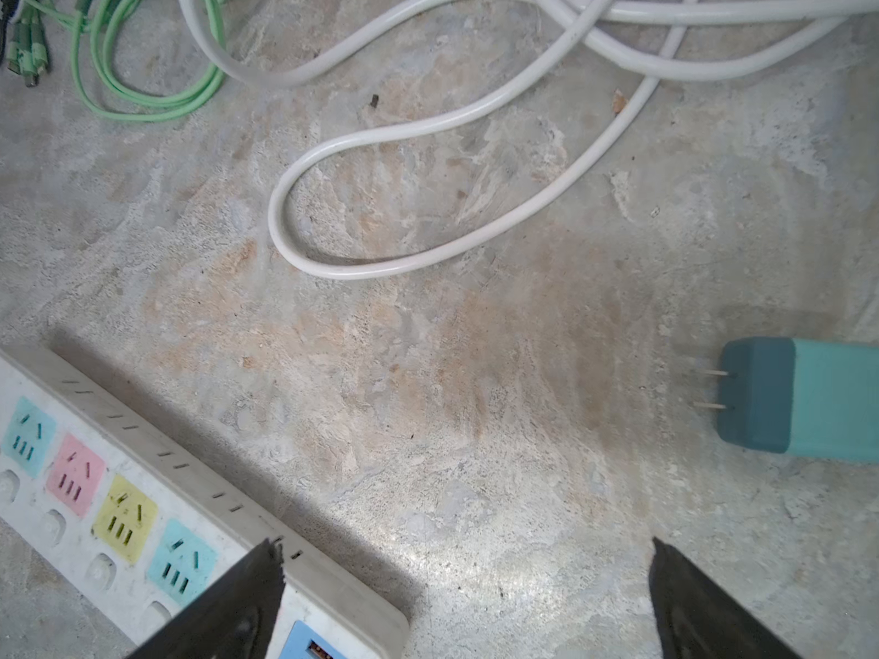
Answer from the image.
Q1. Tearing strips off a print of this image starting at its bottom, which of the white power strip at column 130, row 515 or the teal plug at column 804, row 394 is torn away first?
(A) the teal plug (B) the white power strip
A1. B

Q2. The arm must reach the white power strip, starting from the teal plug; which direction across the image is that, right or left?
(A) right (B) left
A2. B

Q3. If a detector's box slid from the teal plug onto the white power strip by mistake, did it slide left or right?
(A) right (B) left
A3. B

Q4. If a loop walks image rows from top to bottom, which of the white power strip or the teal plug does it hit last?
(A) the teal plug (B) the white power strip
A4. B

